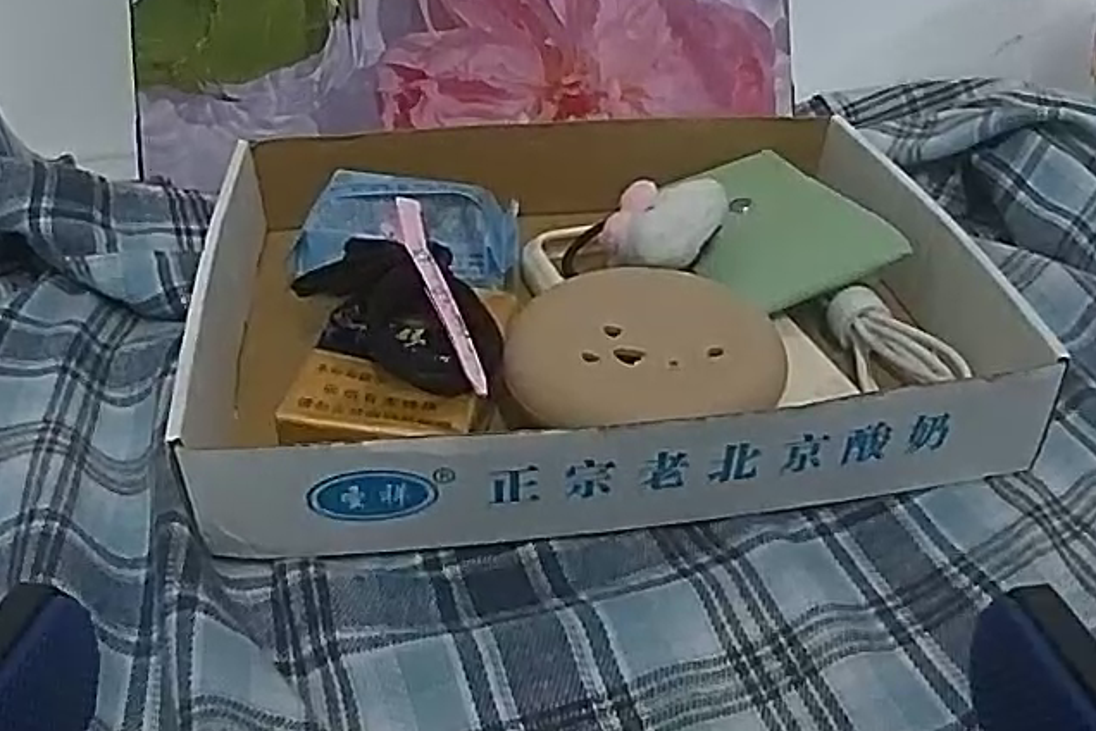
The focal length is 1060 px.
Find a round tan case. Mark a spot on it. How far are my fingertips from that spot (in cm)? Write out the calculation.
Where the fingertips would meet: at (535, 561), depth ≈ 13.1 cm
Round tan case: at (647, 349), depth ≈ 30.0 cm
Forward = object depth − fingertip depth = 30.0 − 13.1 = 16.9 cm
Right of the fingertips ≈ 3.1 cm
Down from the fingertips ≈ -1.7 cm
Distance = √(forward² + right² + down²) = √(16.9² + 3.1² + (-1.7)²) = 17.3 cm
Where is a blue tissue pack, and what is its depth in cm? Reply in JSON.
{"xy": [393, 228], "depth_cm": 33.9}
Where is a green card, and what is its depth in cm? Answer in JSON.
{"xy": [798, 254], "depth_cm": 35.3}
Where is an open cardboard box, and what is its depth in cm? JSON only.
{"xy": [626, 487], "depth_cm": 26.4}
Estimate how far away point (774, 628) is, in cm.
23.8
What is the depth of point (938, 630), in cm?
23.8
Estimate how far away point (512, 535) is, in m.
0.268
